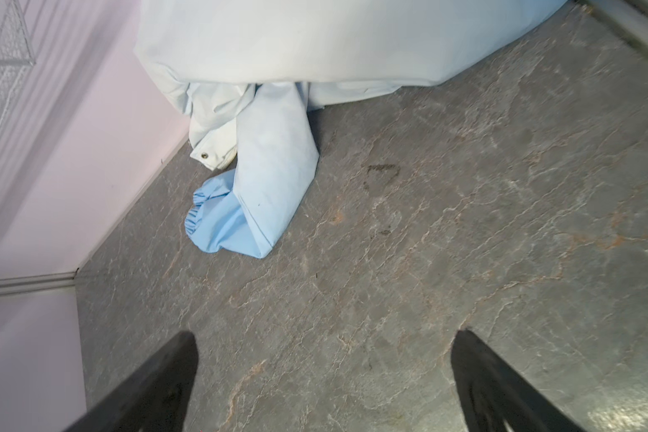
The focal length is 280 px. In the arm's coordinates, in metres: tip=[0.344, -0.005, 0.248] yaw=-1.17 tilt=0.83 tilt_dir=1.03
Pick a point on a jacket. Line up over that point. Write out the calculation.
Jacket: at (309, 22)
Going straight down, the gripper lands at: (443, 271)
Error right in the image ≈ -0.063 m
Error up in the image ≈ 0.195 m
Image right, in the arm's axes = (cos(yaw), sin(yaw)) = (cos(-1.17), sin(-1.17)) = (0.390, -0.921)
Image up, in the arm's axes = (-sin(yaw), cos(yaw)) = (0.921, 0.390)
Move = error right * image right + error up * image up = -0.063 * (0.390, -0.921) + 0.195 * (0.921, 0.390) = (0.155, 0.134) m
Target = tip + move = (0.344, -0.005) + (0.155, 0.134) = (0.499, 0.129) m
Length of the move = sqrt(0.155^2 + 0.134^2) = 0.205 m
Lined up before moving (within 0.02 m)? 0.205 >= 0.02, so no
